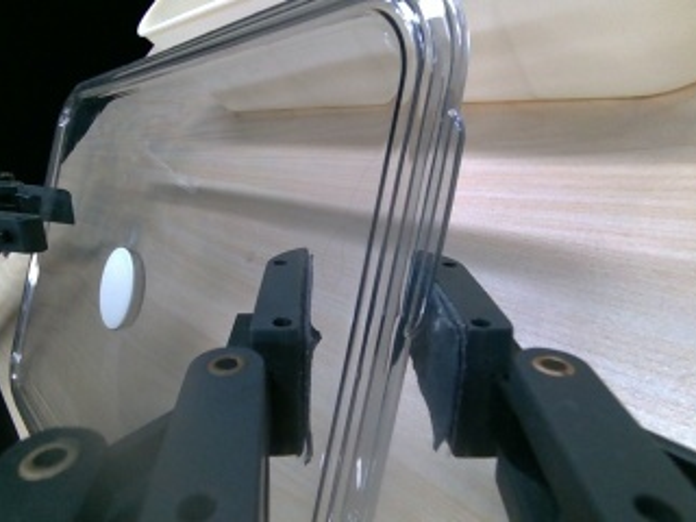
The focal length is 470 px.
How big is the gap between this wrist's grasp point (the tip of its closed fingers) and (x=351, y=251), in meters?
0.08

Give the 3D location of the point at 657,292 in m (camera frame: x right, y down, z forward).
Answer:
(0.079, 0.008, 0.125)

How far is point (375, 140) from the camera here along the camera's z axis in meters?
0.22

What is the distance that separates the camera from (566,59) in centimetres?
15.1

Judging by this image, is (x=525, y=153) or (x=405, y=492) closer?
(x=405, y=492)

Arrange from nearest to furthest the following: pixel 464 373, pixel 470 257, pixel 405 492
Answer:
1. pixel 464 373
2. pixel 405 492
3. pixel 470 257

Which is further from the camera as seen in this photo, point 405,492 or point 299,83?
point 299,83

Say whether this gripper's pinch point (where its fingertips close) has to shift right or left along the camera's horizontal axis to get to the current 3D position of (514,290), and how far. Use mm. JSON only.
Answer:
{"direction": "right", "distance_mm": 48}

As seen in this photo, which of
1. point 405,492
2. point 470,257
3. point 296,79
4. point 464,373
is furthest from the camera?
point 296,79

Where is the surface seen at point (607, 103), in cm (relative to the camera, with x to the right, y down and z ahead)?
(8.6, -5.2, 16.2)

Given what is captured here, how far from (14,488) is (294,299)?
0.05 m

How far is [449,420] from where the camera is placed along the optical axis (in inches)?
3.11

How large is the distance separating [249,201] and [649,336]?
0.19 m

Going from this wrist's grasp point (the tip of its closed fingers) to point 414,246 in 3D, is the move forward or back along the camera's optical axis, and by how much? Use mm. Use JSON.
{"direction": "back", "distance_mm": 22}

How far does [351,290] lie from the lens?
18.7cm

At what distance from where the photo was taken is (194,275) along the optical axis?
0.816 feet

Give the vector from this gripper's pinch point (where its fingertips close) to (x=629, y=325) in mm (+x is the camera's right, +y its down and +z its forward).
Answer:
(70, 10, 12)

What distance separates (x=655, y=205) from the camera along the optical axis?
13.7cm

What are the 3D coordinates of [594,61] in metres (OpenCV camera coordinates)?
(0.075, -0.061, 0.148)

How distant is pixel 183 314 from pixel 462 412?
18.9 cm

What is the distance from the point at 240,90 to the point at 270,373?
26.1cm

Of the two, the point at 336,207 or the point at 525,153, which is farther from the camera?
the point at 336,207

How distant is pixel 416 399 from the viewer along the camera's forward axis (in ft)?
0.47

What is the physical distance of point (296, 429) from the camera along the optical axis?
0.08 meters

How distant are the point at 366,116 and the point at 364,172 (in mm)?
37

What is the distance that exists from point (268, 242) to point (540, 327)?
131 millimetres

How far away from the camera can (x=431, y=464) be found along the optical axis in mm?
133
